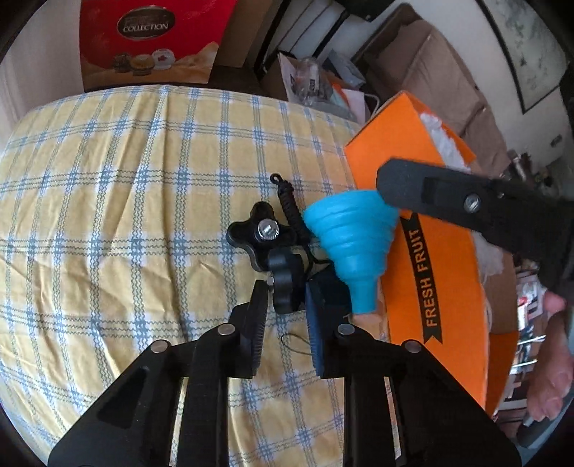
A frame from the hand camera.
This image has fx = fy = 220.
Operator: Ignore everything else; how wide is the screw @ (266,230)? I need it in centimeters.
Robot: About 1.4 cm.
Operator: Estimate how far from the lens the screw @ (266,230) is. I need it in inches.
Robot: 5.1 in.
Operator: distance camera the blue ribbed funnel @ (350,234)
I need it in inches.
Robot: I'd estimate 4.9 in.
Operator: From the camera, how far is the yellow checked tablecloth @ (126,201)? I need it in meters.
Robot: Maybe 0.111 m.
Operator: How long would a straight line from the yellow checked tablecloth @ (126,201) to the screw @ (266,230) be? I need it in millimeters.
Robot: Straight line: 91 mm.
